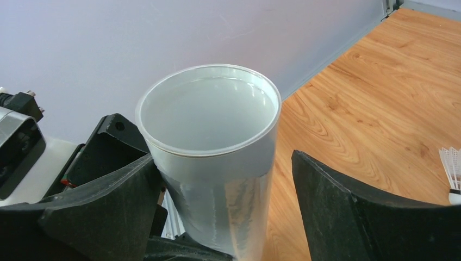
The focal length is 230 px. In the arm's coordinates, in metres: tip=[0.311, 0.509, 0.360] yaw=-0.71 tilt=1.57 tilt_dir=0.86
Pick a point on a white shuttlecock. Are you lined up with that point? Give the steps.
White shuttlecock: pixel (450, 155)
Where the gripper would land if lowered straight down: (218, 157)
Gap right in the image ≈ 0.186 m
Gap up in the image ≈ 0.097 m
Image right, in the arm's axes = (cos(yaw), sin(yaw)) = (cos(-0.71), sin(-0.71)) = (0.758, -0.652)
Image up, in the arm's axes = (-sin(yaw), cos(yaw)) = (0.652, 0.758)
Move = gap right × image right + gap up × image up = 0.186 × (0.758, -0.652) + 0.097 × (0.652, 0.758) = (0.204, -0.048) m
New position = tip + move = (0.311, 0.509) + (0.204, -0.048) = (0.515, 0.461) m
Distance to move = √(0.204² + (-0.048)²) = 0.210 m
Lined up (within 0.02 m)? 0.210 ≥ 0.02, so no
